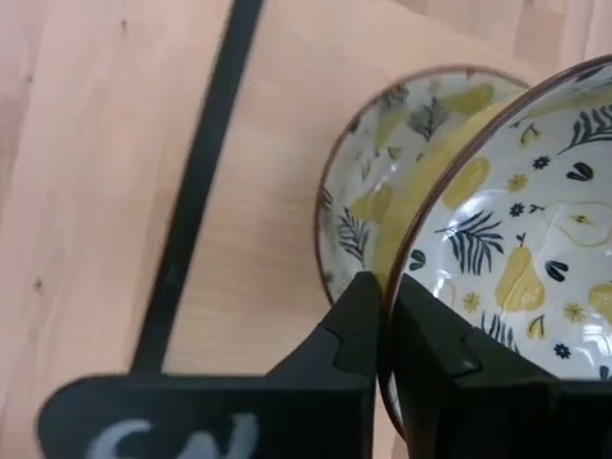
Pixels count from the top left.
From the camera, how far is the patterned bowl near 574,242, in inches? 5.7
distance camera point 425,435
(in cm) 7.3
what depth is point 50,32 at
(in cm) 32.7
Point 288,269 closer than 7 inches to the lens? no
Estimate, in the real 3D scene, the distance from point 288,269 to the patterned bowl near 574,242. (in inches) 5.3
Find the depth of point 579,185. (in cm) 13.6
